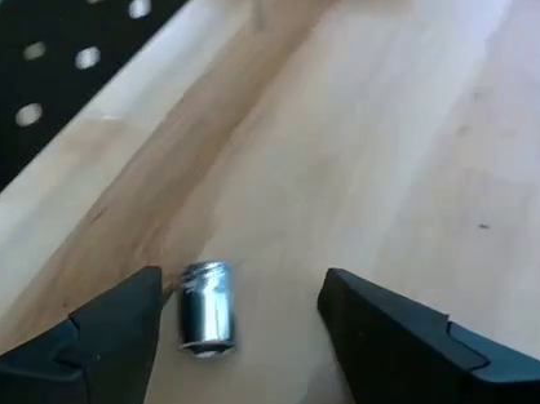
Q: longest dimension the small silver socket at pixel x=207, y=307
(in cm) Use a full sentence.
A: The length of the small silver socket at pixel x=207, y=307 is about 2.3 cm.
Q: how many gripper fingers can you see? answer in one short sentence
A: there are two gripper fingers in view.
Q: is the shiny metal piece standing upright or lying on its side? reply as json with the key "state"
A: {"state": "upright"}
Q: Quick check: width of the small silver socket at pixel x=207, y=307 in cm? Use a full sentence.
A: The width of the small silver socket at pixel x=207, y=307 is 1.3 cm.
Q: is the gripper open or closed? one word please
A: open
